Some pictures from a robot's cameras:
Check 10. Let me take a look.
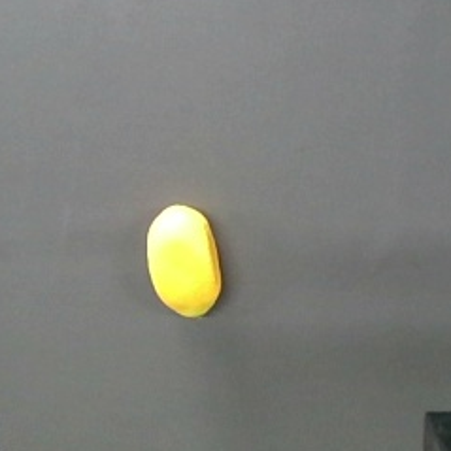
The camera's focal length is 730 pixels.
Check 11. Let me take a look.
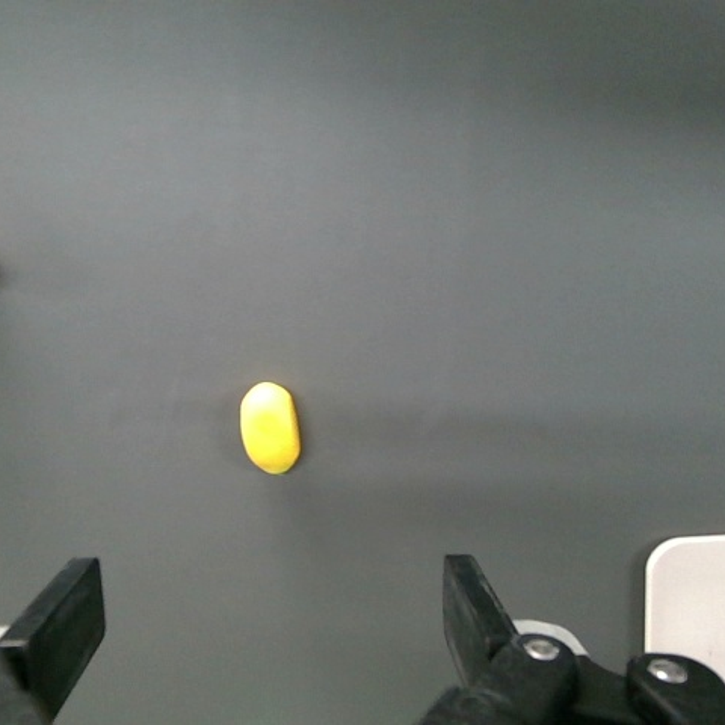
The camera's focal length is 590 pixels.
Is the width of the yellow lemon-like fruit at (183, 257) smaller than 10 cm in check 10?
Yes.
